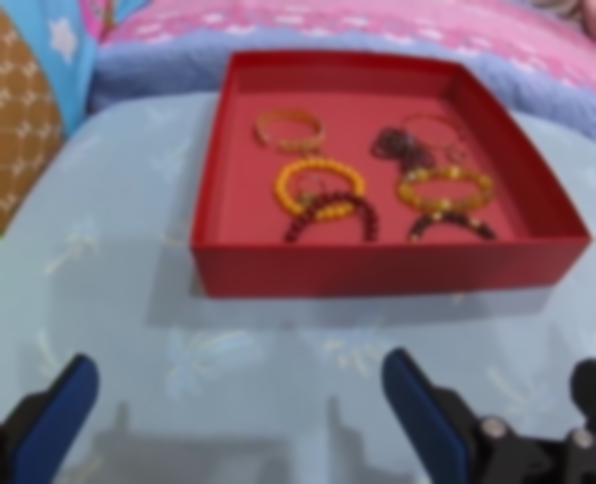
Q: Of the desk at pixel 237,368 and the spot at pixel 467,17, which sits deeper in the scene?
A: The spot at pixel 467,17
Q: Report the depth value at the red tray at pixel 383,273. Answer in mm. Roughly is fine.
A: 183 mm
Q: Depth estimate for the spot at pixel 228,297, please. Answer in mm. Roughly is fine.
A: 199 mm
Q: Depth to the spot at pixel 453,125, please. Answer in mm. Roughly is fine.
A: 320 mm
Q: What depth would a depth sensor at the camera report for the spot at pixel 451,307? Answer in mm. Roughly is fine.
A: 200 mm
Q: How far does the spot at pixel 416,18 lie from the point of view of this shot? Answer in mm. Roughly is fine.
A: 468 mm
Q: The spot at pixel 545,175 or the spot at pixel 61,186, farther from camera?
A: The spot at pixel 61,186
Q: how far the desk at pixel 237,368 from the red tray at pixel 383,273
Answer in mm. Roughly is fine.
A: 89 mm
